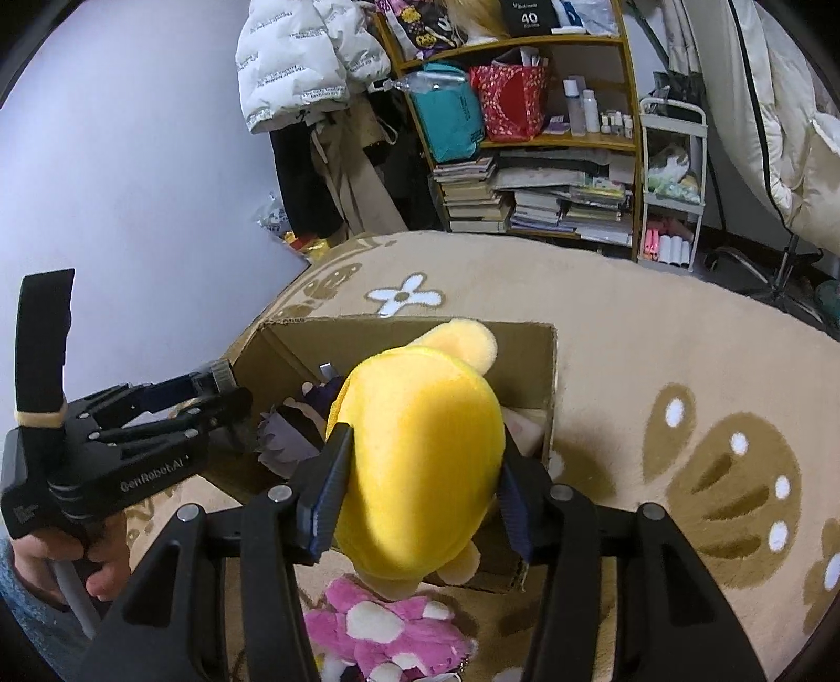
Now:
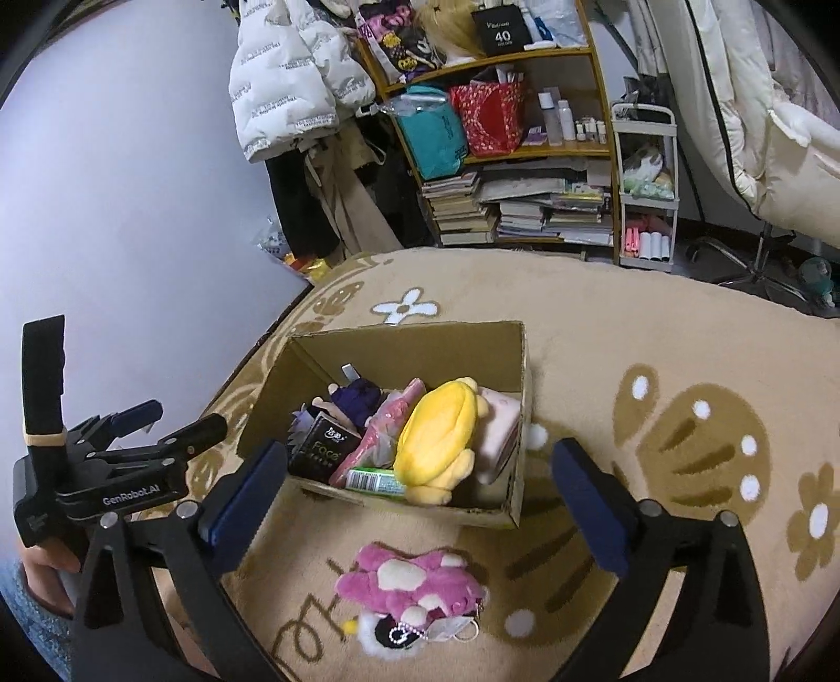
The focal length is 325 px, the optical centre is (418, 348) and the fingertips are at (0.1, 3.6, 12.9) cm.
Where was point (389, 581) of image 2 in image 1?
[359, 628]
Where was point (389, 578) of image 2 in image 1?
[360, 625]
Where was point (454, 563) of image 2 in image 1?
[439, 615]
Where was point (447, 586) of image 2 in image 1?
[428, 644]
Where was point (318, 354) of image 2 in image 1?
[295, 345]
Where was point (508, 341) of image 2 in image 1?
[535, 347]
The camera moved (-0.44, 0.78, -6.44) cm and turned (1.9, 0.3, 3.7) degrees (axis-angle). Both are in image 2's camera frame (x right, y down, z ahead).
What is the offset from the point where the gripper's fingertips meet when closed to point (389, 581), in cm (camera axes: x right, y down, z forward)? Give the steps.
Match in image 1: (359, 628)
Lens distortion: too large to triangulate
Depth by eye: about 21.3 cm
Right of the camera: about -2.4 cm
Down from the camera: about 19.0 cm
Offset = (right, down, depth) - fingertips = (-2.4, 19.0, 21.3) - (0.1, 3.6, 12.9) = (-2.5, 15.4, 8.4) cm
Would the fingertips close on that exact spot? no
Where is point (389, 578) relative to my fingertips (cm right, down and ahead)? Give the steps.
Match in image 1: (360, 625)
Lens distortion: too large to triangulate
Depth by eye: about 21.5 cm
Right of the camera: about -2.4 cm
Down from the camera: about 18.8 cm
Offset = (right, down, depth) - fingertips = (-2.4, 18.8, 21.5) - (0.1, 3.6, 12.9) = (-2.5, 15.2, 8.6) cm
Would the fingertips close on that exact spot? no
